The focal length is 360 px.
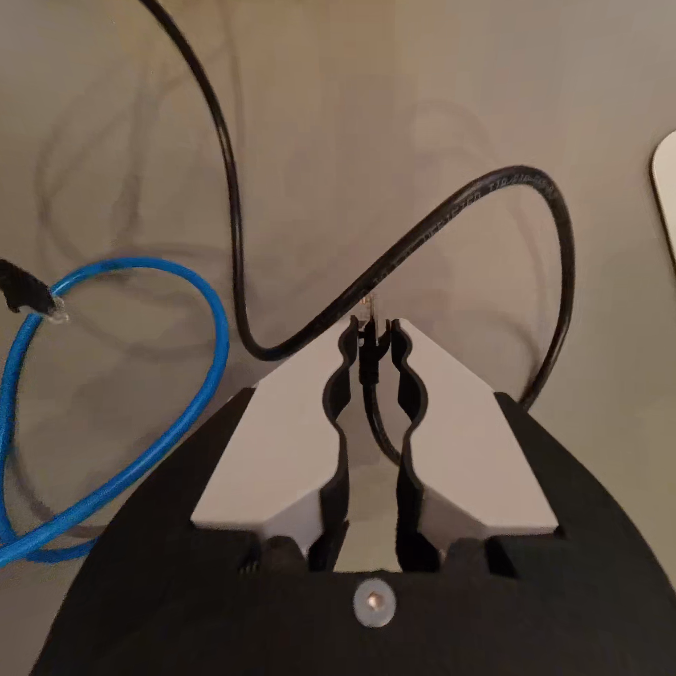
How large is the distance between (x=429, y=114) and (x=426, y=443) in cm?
24.1

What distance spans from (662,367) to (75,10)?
450mm

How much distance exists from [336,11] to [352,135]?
0.093 meters

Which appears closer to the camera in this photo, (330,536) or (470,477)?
(470,477)

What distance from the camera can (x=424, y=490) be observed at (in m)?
0.066

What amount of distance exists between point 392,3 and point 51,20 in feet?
0.763

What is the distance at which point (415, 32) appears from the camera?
0.831ft

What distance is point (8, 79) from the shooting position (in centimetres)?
27.3

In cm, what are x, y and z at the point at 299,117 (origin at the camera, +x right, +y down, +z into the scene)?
(-2.3, -14.3, 24.9)

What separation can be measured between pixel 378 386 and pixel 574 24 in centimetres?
28.2

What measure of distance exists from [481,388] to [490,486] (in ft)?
0.104

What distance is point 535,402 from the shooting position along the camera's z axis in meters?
0.200

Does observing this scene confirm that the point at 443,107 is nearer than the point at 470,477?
No

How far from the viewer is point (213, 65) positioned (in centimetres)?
26.2

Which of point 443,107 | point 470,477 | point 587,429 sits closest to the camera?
point 470,477

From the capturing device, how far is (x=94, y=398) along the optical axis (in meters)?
0.226

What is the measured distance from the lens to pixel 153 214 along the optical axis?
9.67 inches

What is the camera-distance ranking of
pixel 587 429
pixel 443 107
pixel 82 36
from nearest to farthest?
pixel 587 429 < pixel 443 107 < pixel 82 36

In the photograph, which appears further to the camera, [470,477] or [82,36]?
[82,36]

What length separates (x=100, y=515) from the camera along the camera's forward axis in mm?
212

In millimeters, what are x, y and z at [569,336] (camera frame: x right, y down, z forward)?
(142, 0, 205)

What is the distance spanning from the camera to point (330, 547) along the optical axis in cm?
19.6

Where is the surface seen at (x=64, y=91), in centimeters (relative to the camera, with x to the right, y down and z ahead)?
(-17.7, -16.1, 26.8)
